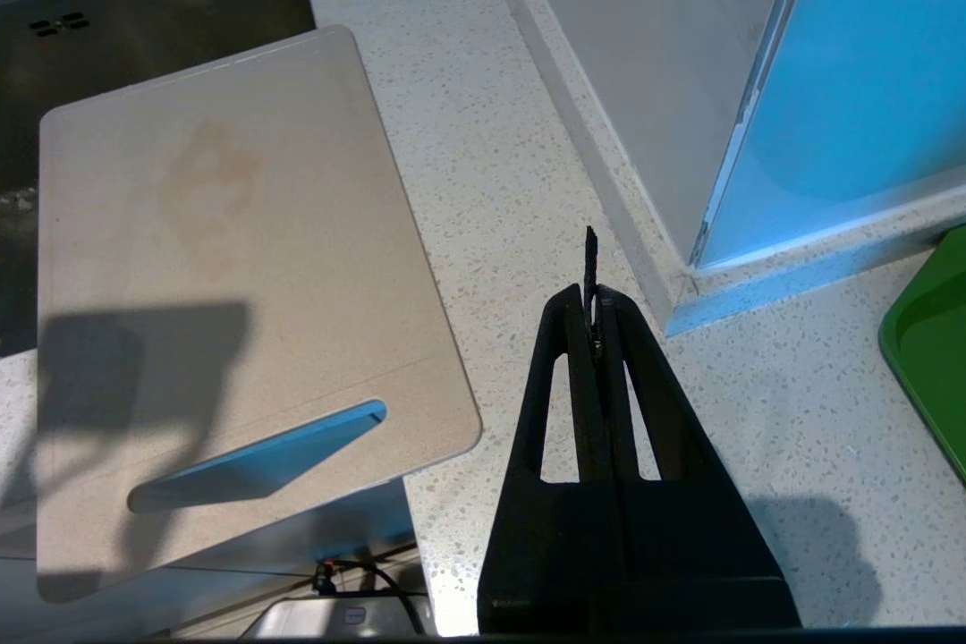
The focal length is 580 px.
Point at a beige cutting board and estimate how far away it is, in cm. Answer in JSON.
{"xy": [242, 309], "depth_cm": 36.5}
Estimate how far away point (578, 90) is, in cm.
38.1
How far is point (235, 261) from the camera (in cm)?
38.1
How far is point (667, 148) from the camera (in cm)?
29.7
